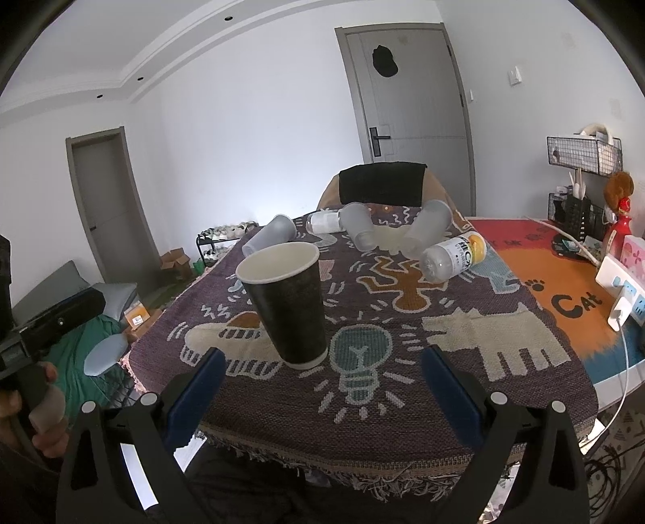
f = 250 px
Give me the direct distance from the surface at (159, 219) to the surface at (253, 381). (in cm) 293.7 cm
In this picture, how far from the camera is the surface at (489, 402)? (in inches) 2.4 in
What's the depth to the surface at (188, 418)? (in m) 0.070 m
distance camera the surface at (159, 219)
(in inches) 95.1 in
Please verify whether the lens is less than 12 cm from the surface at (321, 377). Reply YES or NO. NO
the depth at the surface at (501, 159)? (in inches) 42.2 in
